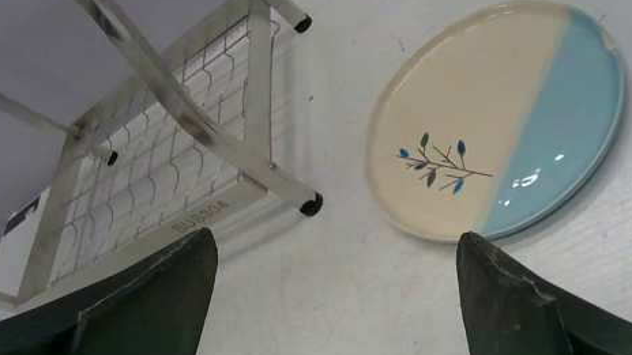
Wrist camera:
Prompt: Scanning the photo from its left edge to its right, does the centre come after or before the round cream-and-blue plate at (x=497, y=120)?
1) before
2) after
Response: 1

Prompt: To set a sponge in the opposite half of the image from the round cream-and-blue plate at (x=497, y=120), should the robot put it in the left or right half?
1) right
2) left
Response: 2

